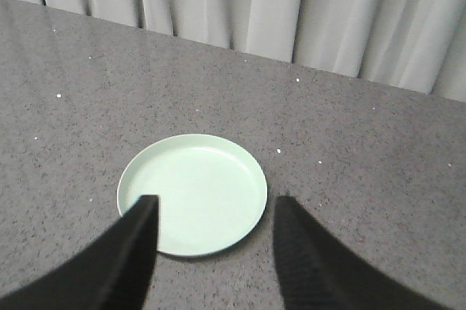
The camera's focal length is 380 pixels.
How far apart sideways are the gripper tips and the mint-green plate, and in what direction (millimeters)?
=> Left by 11 millimeters
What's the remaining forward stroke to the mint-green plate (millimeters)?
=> 336 millimeters
